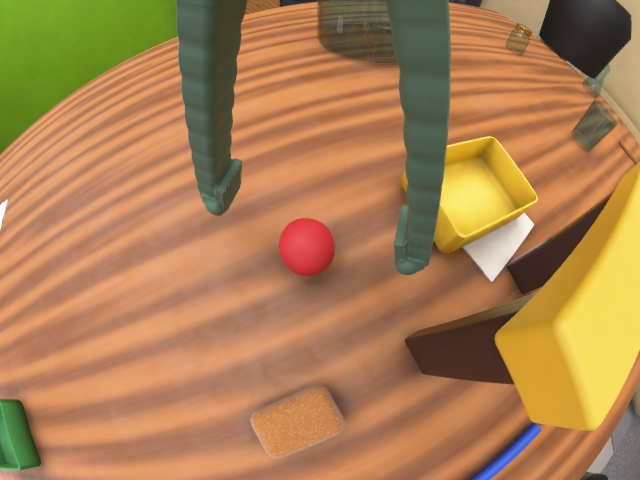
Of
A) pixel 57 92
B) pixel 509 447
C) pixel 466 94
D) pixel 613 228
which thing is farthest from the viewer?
pixel 57 92

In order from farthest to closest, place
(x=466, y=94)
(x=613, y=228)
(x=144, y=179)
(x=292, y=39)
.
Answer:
(x=292, y=39)
(x=466, y=94)
(x=144, y=179)
(x=613, y=228)

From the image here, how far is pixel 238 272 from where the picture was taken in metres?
0.253

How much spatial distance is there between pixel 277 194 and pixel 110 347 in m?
0.252

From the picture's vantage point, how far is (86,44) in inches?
49.51

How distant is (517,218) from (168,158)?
0.457 metres

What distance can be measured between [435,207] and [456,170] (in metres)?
0.219

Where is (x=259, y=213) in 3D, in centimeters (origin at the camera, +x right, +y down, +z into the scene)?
(-6.3, -2.8, 27.9)

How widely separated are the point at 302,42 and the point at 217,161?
1.406 ft

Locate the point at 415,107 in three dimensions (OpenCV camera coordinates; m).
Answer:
(0.032, -0.045, 0.081)

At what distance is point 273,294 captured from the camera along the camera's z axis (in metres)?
0.246

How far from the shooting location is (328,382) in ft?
0.705

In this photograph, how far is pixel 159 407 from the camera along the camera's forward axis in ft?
0.643

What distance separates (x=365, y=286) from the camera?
25.0 cm

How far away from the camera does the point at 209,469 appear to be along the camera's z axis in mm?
175

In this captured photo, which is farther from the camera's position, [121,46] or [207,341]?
[121,46]

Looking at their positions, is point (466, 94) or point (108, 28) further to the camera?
point (108, 28)

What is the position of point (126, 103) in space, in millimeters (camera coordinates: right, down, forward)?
(-356, -251, 369)

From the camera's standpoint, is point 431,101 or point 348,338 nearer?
point 431,101

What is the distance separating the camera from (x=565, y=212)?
11.53 inches

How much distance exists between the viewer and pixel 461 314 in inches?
9.41

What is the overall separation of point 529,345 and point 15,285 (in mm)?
566

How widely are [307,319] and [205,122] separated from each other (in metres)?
0.181
